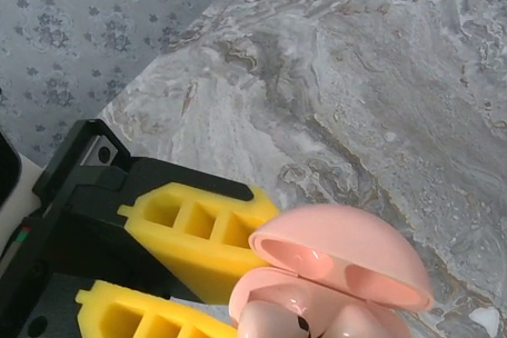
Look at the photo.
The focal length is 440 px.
<question>Quick one: depth of the lid? In cm, please. No need to be exact. Number only.</question>
<answer>10</answer>
<question>what is distance between the lid seen at x=340, y=247 and the earbud seen at x=355, y=337
In cm, please. No need to be exact. Number only.</question>
<answer>2</answer>
<question>What is the real-world size of the lid at its longest? In cm, please. No need to be exact. Number only.</question>
<answer>4</answer>
<question>For this image, determine the depth of the earbud seen at x=355, y=337. In cm, please. No need to be exact. Number only.</question>
<answer>10</answer>
